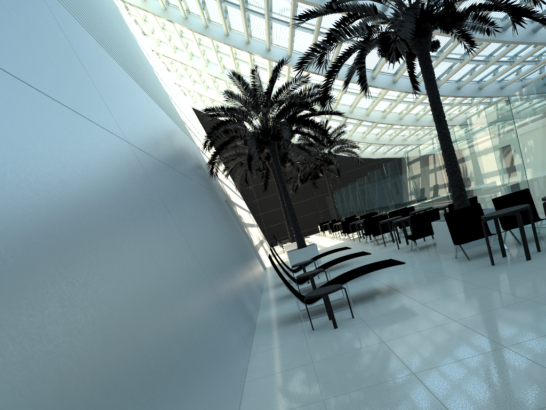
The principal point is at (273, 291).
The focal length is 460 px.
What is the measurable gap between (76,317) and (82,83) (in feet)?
13.7

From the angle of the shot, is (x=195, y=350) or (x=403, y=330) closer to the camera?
(x=195, y=350)

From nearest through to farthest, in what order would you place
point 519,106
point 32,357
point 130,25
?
point 32,357 → point 519,106 → point 130,25

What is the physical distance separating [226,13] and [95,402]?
20.4 metres

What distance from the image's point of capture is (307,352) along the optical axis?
223 inches

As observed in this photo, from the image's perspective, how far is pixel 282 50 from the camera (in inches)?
804

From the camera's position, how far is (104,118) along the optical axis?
5632 mm

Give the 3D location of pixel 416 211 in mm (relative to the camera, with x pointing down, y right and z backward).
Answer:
(-2447, 4375, -14154)

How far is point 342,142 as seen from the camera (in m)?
29.1

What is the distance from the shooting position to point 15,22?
4.26 meters

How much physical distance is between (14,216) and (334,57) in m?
19.6

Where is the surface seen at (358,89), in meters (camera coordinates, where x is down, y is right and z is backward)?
(-10.23, 4.35, -23.62)

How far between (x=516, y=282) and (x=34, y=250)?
5.58m

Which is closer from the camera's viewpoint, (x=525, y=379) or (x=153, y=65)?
(x=525, y=379)

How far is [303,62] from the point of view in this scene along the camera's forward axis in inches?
373

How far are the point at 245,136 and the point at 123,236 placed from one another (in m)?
17.9

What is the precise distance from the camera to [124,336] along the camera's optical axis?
291cm

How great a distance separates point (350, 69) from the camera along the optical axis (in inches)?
439

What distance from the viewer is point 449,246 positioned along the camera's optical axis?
382 inches

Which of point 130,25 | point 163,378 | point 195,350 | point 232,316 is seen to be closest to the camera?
point 163,378

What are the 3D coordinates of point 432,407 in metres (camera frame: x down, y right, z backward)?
(0.84, 1.15, -3.36)

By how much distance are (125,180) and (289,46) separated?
16.9m

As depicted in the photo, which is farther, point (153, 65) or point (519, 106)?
point (153, 65)
